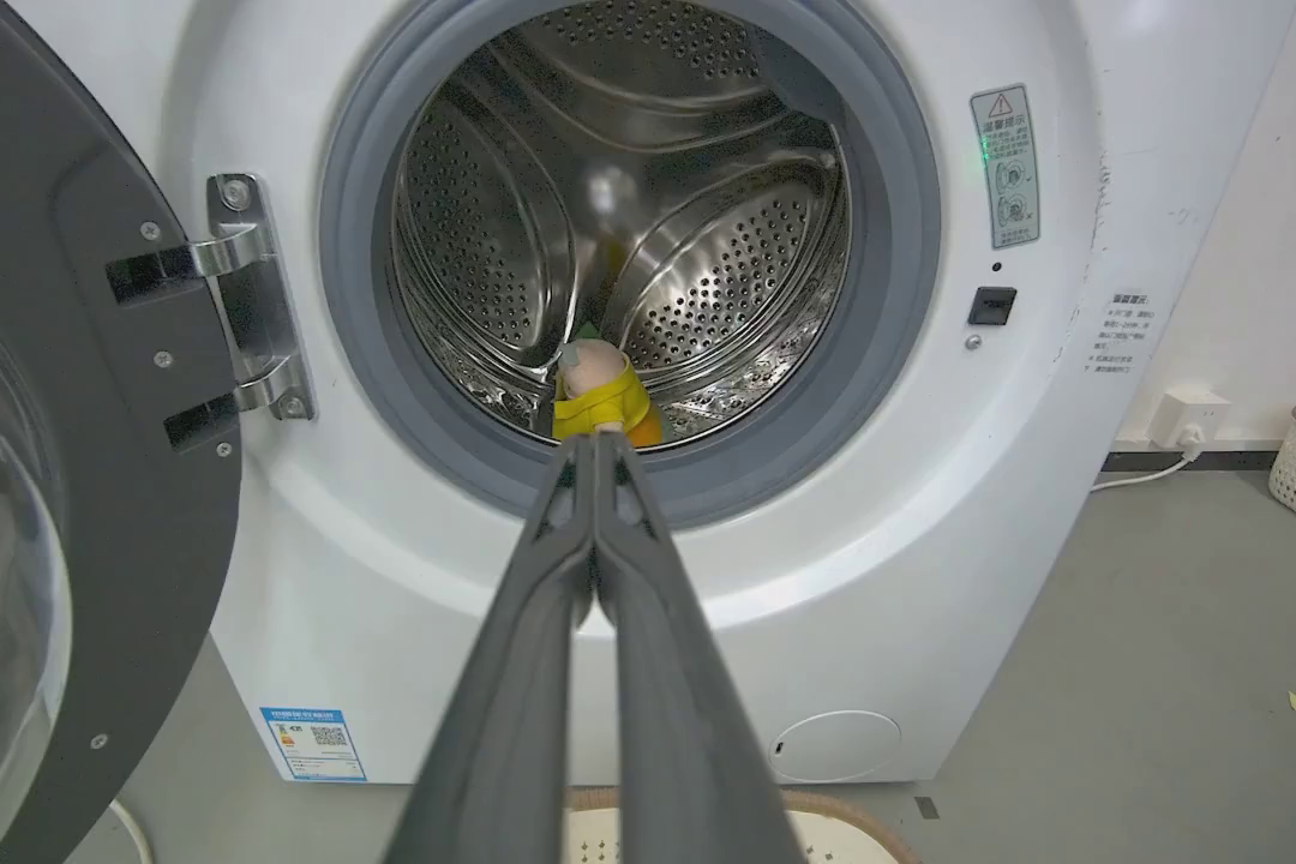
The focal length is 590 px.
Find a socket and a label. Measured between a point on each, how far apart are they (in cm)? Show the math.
Socket: pixel (1187, 406), depth ≈ 91.9 cm
Label: pixel (1001, 106), depth ≈ 28.0 cm
Gap across the image ≈ 77.7 cm
Depth gap = 91.9 - 28.0 = 63.9 cm
Distance = √(gap across the image² + depth gap²) = √(77.7² + 63.9²) = 100.6 cm
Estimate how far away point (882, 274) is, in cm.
33.0
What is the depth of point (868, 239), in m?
0.341
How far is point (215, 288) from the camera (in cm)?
31.3
